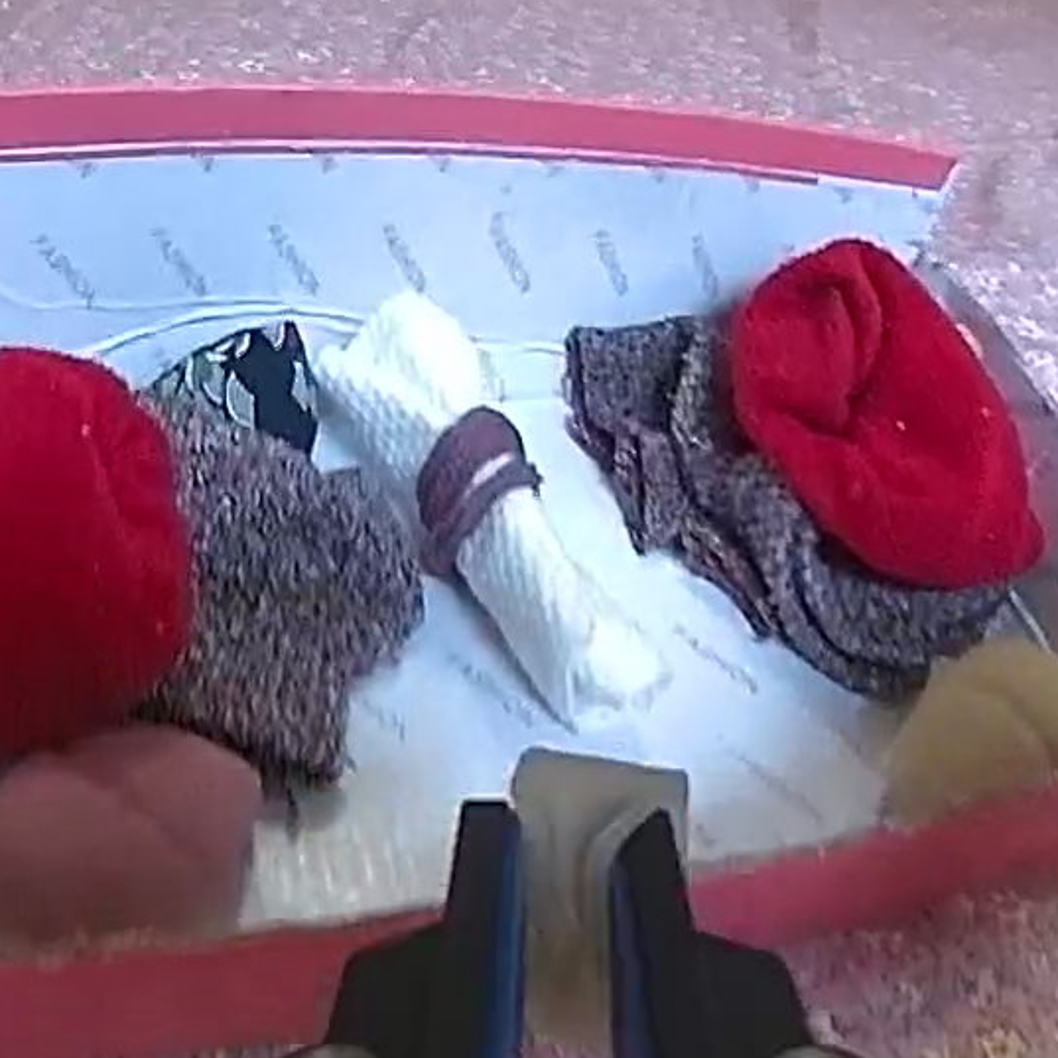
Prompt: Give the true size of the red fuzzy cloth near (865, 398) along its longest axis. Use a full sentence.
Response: Taking its longest dimension, the red fuzzy cloth near (865, 398) measures about 8.8 cm.

